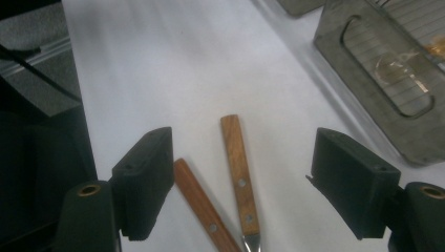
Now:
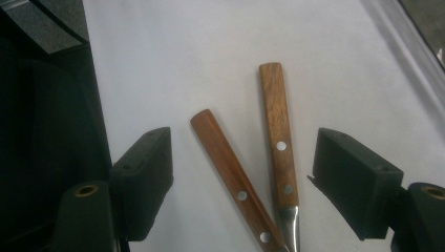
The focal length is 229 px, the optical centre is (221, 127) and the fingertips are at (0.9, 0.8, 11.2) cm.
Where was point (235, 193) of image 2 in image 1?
[207, 226]
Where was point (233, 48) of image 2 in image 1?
[200, 106]
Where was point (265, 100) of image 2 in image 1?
[226, 146]
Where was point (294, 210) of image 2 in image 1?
[257, 236]
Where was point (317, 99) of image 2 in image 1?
[269, 140]
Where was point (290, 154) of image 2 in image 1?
[249, 189]
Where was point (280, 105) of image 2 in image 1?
[238, 149]
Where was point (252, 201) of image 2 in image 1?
[221, 232]
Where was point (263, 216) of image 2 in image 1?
[231, 245]
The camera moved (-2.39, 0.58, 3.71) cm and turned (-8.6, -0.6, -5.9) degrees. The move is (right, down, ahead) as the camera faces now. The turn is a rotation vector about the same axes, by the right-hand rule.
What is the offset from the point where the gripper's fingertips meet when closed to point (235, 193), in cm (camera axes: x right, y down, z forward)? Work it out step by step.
Match in image 1: (207, 226)
Lens distortion: small
Corrected for the turn = (207, 226) rotated by (8.6, 0.6, 5.9) degrees = (202, 186)
Parallax in x = 202 − 235 = -33 px
Pixels from centre = 202 − 221 = -19 px
Depth = (focal length × move right − pixels from centre × move ahead) ÷ parallax = (229 × (-2.39) − (-19) × 3.71) ÷ (-33) = (-547.31 − (-70.49)) ÷ (-33) = -476.82 ÷ (-33) = 14.4 cm
Right of the camera = (x − centre x) × depth ÷ focal length = (235 − 221) × 14.4 ÷ 229 = 0.9 cm
Down from the camera = (y − centre y) × depth ÷ focal length = (193 − 127) × 14.4 ÷ 229 = 4.2 cm
Offset = (right, down, depth) − fingertips = (0.9, 4.2, 14.4) − (0.9, 0.8, 11.2) = (0.0, 3.4, 3.2) cm
Would the fingertips close on that exact spot? no
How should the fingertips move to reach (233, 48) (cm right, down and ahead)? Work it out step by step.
Match in image 1: (200, 106)
Lens distortion: small
Corrected for the turn = (200, 106) rotated by (8.6, 0.6, 5.9) degrees = (206, 69)
Parallax in x = 206 − 233 = -27 px
Pixels from centre = 206 − 221 = -15 px
Depth = (focal length × move right − pixels from centre × move ahead) ÷ parallax = (229 × (-2.39) − (-15) × 3.71) ÷ (-27) = (-547.31 − (-55.65)) ÷ (-27) = -491.66 ÷ (-27) = 18.2 cm
Right of the camera = (x − centre x) × depth ÷ focal length = (233 − 221) × 18.2 ÷ 229 = 1.0 cm
Down from the camera = (y − centre y) × depth ÷ focal length = (48 − 127) × 18.2 ÷ 229 = -6.3 cm
Offset = (right, down, depth) − fingertips = (1.0, -6.3, 18.2) − (0.9, 0.8, 11.2) = (0.1, -7.1, 7.0) cm
Would the fingertips close on that exact spot? no
